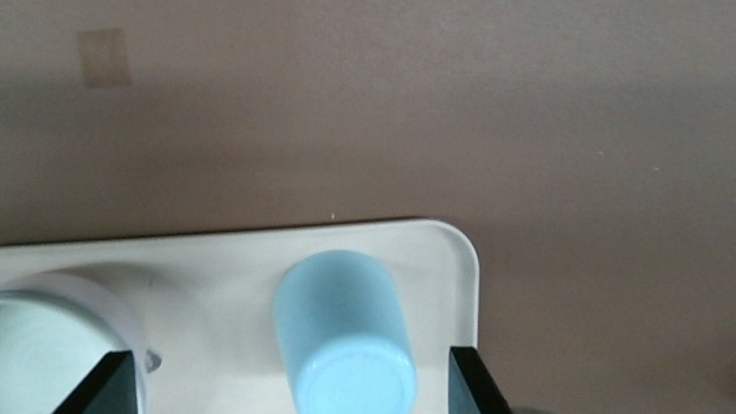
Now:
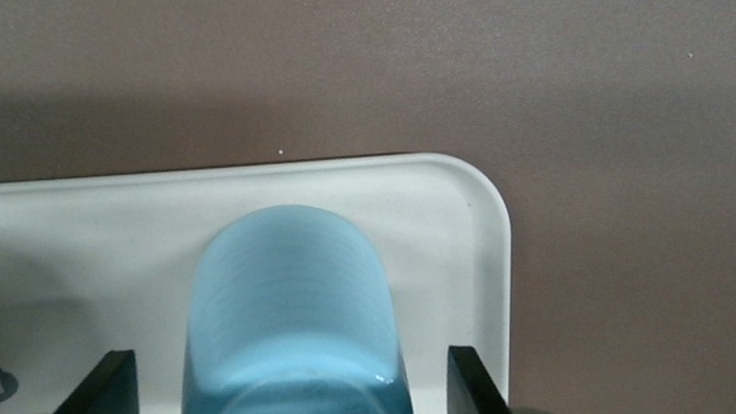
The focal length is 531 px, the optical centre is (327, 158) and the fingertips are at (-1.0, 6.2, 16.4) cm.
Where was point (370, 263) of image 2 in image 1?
[390, 289]
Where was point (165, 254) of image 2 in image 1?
[258, 280]
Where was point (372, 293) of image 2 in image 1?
[393, 308]
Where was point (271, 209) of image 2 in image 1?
[326, 253]
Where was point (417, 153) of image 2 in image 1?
[420, 219]
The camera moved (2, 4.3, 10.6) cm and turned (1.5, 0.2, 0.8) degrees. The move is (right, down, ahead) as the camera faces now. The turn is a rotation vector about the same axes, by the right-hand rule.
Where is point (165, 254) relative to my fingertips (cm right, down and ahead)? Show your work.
In image 1: (258, 280)
Lens distortion: small
Without the rotation = (258, 280) rotated by (-1.5, -0.2, -0.8) degrees = (257, 296)
Disparity in x = 257 - 165 = 92 px
Pixels from centre = 257 - 327 = -70 px
Depth = (focal length * move right - pixels from centre * move ahead) / disparity = (531 * 2 - (-70) * 10.6) / 92 = (1062 - (-742)) / 92 = 1804 / 92 = 19.6 cm
Right of the camera = (x - centre x) * depth / focal length = (165 - 327) * 19.6 / 531 = -6.0 cm
Down from the camera = (y - centre y) * depth / focal length = (254 - 158) * 19.6 / 531 = 3.5 cm
From the fingertips = (right, down, depth) - fingertips = (-6.0, 3.5, 19.6) - (-1.0, 6.2, 16.4) = (-5.0, -2.7, 3.2) cm
Would closing now pinch that exact spot? no
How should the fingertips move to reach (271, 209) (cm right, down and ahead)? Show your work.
In image 1: (326, 253)
Lens distortion: small
Without the rotation = (326, 253) rotated by (-1.5, -0.2, -0.8) degrees = (326, 267)
Disparity in y = 267 - 209 = 58 px
Pixels from centre = 267 - 158 = 109 px
Depth = (focal length * move down - pixels from centre * move ahead) / disparity = (531 * 4.3 - 109 * 10.6) / 58 = (2283.3 - 1155.4) / 58 = 1127.9 / 58 = 19.4 cm
Right of the camera = (x - centre x) * depth / focal length = (271 - 327) * 19.4 / 531 = -2.0 cm
Down from the camera = (y - centre y) * depth / focal length = (209 - 158) * 19.4 / 531 = 1.9 cm
From the fingertips = (right, down, depth) - fingertips = (-2.0, 1.9, 19.4) - (-1.0, 6.2, 16.4) = (-1.0, -4.3, 3.0) cm
Would closing now pinch that exact spot? no
